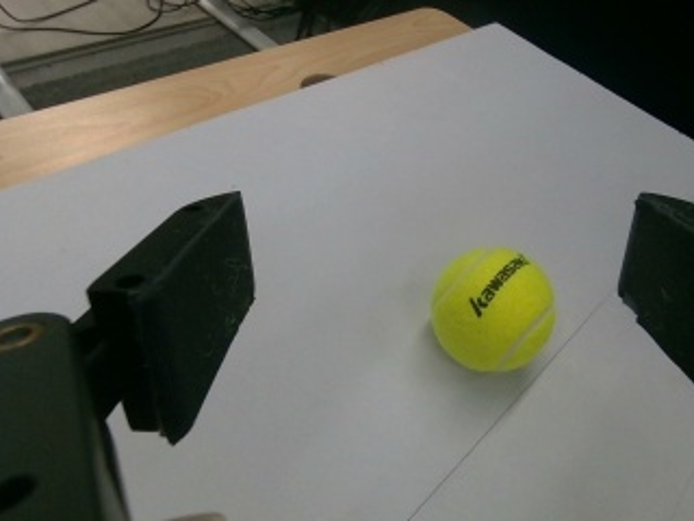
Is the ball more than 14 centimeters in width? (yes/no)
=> No
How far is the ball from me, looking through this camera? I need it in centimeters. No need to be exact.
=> Approximately 22 centimeters
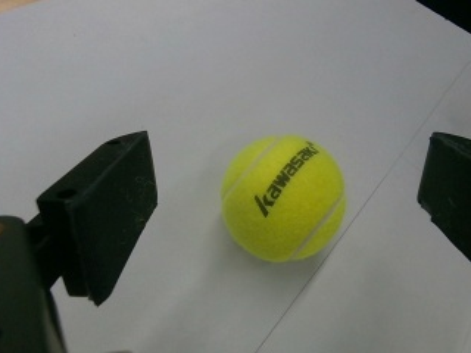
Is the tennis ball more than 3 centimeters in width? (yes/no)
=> Yes
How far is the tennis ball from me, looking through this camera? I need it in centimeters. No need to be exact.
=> Approximately 14 centimeters
